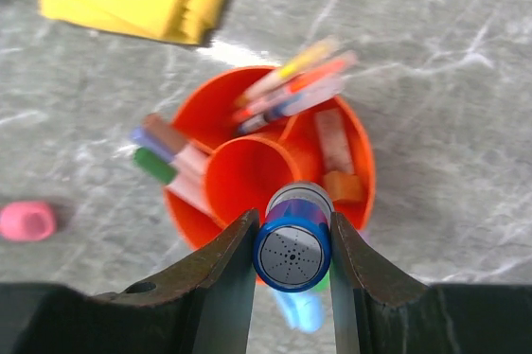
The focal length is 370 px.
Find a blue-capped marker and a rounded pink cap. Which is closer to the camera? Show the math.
Blue-capped marker: at (292, 250), depth ≈ 11.8 cm
Rounded pink cap: at (25, 221), depth ≈ 37.5 cm
Comparison: 11.8 < 37.5
Closer: blue-capped marker
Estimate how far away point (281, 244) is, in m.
0.118
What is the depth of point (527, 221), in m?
0.303
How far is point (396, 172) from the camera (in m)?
0.322
